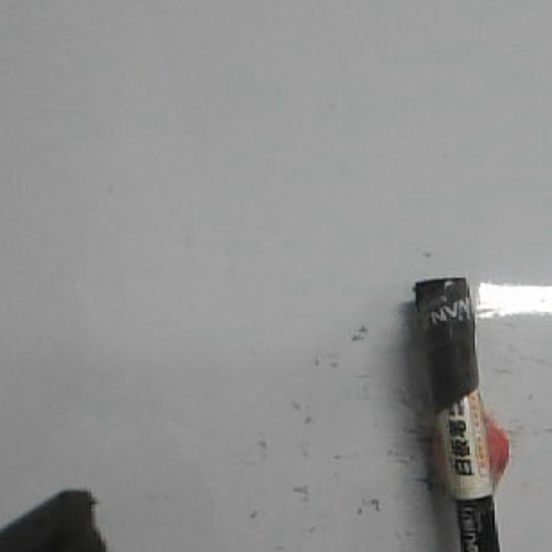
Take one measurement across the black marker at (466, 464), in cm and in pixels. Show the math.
Real span: about 1.7 cm
Opposite edges: (444, 468), (490, 460)
Span in pixels = sqrt((490 - 444)^2 + (468 - 460)^2) = 47 px
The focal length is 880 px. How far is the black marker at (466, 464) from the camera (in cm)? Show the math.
Depth = focal length * real span / span in pixels = 880 * 1.7 / 47 = 31.8 cm
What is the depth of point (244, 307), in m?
0.347
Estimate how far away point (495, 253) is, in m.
0.344
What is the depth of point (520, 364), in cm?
34.6
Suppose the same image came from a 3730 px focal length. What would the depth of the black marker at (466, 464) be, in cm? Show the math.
Depth = focal length * real span / span in pixels = 3730 * 1.7 / 47 = 134.9 cm
